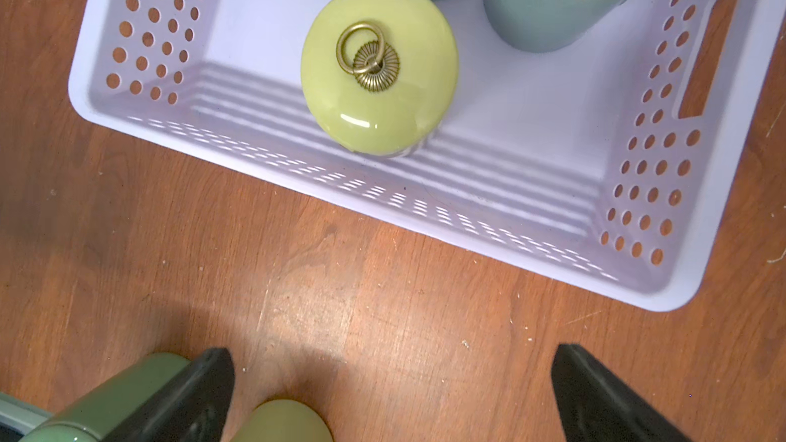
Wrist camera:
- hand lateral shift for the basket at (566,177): right 0.119 m
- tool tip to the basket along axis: 0.151 m
